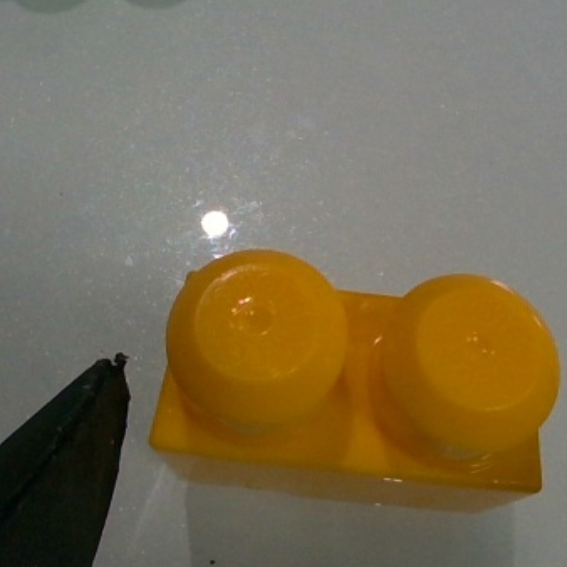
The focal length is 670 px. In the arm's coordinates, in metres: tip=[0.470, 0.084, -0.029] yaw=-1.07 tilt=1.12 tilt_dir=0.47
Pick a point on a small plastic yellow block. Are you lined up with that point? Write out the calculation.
Small plastic yellow block: pixel (307, 386)
Spot straight below the gripper: (379, 349)
Gap right in the picture ≈ -0.011 m
Gap up in the picture ≈ -0.008 m
Picture right, in the arm's axes = (cos(yaw), sin(yaw)) = (cos(-1.07), sin(-1.07)) = (0.480, -0.877)
Picture up, in the arm's axes = (-sin(yaw), cos(yaw)) = (0.877, 0.480)
Move = gap right × picture right + gap up × picture up = -0.011 × (0.480, -0.877) + (-0.008) × (0.877, 0.480) = (-0.012, 0.006) m
New position = tip + move = (0.470, 0.084) + (-0.012, 0.006) = (0.458, 0.090) m
Distance to move = √((-0.012)² + 0.006²) = 0.013 m
Lined up (within 0.02 m)? 0.013 < 0.02, so yes
